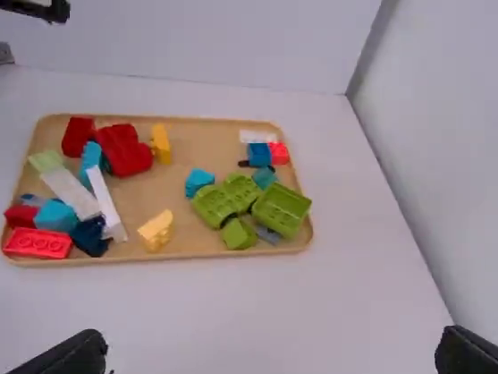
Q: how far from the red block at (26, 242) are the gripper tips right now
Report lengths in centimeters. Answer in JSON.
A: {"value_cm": 40.6}
